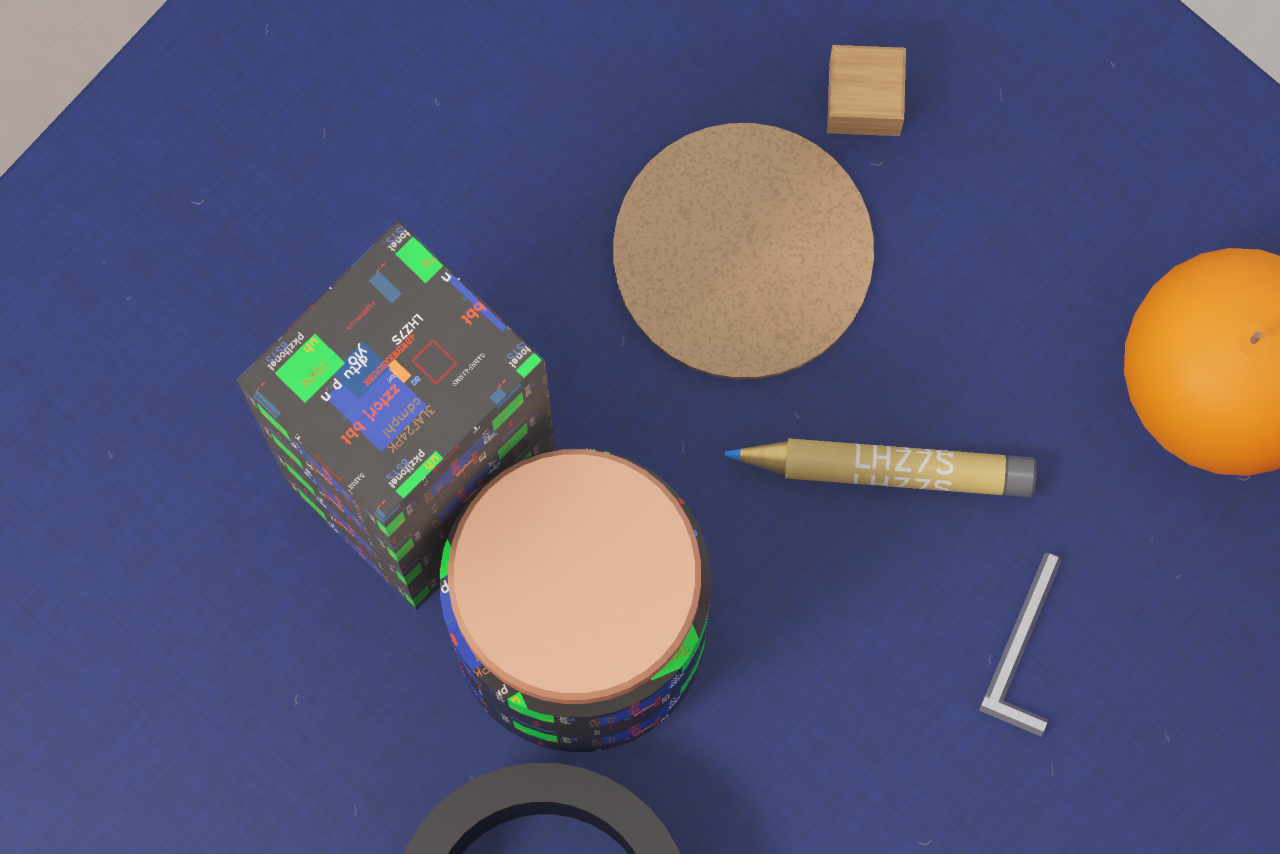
Q: What's the minimum gripper opening that fits around the jar near (577, 598)? (Unit: m) Roughly is fine. Number only.
A: 0.1
Q: Can you tell whether the cube near (866, 90) is broader than 0.06m?
A: no
Q: How much distance separates the camera from the box near (398, 406)? (Unit: m) Roughly is fine. Number only.
A: 1.3
